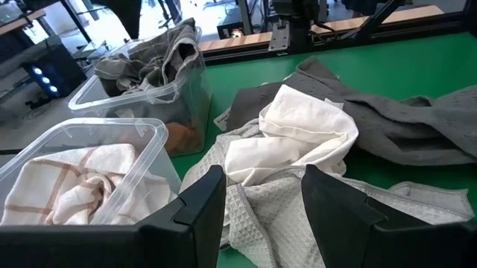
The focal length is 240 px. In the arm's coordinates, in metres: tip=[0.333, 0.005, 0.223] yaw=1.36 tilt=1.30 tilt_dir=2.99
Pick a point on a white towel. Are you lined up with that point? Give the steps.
White towel: at (68, 181)
Where the gripper would land if lowered vertically: below the image
Error right in the image ≈ -0.235 m
Error up in the image ≈ 0.117 m
Image right, in the arm's axes = (cos(yaw), sin(yaw)) = (cos(1.36), sin(1.36)) = (0.209, 0.978)
Image up, in the arm's axes = (-sin(yaw), cos(yaw)) = (-0.978, 0.209)
Move = error right · image right + error up · image up = -0.235 · (0.209, 0.978) + 0.117 · (-0.978, 0.209) = (-0.164, -0.205) m
New position = tip + move = (0.333, 0.005) + (-0.164, -0.205) = (0.169, -0.200) m
Distance to move = √((-0.164)² + (-0.205)²) = 0.263 m
Lined up (within 0.02 m)? 0.263 ≥ 0.02, so no
